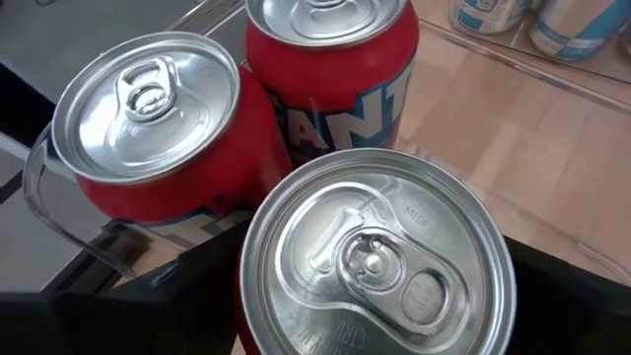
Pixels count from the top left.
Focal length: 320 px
To avoid the blue can at (577,24), the gripper should sidestep left.
the way the red can at (168,138) has to move sideways to be horizontally centred in the shot: right.
Vertical direction in the photo, the red can at (168,138) to the blue can at (577,24): up.
the depth move for the blue can at (577,24) to reach the red can at (168,138), relative to the camera, is closer
